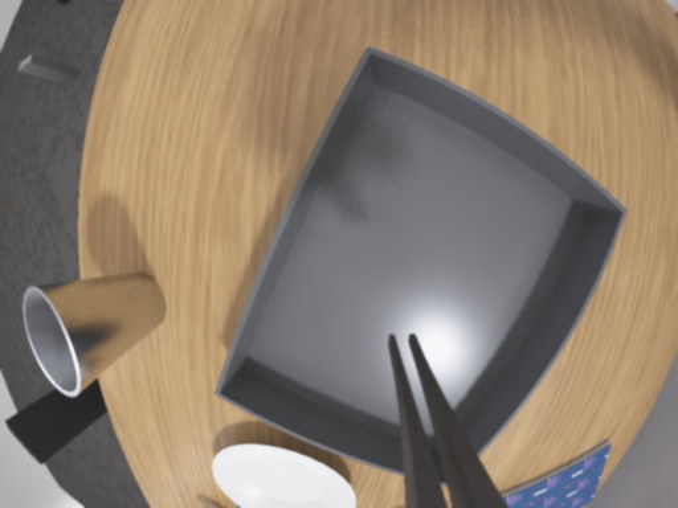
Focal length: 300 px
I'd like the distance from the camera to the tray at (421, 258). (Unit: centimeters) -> 19.0 cm
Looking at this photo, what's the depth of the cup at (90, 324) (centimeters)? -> 13.3 cm
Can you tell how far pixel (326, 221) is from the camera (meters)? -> 0.194 m
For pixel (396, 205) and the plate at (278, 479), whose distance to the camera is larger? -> The plate at (278, 479)
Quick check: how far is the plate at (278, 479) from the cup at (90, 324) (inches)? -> 9.2 in
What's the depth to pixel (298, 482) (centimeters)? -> 23.5 cm
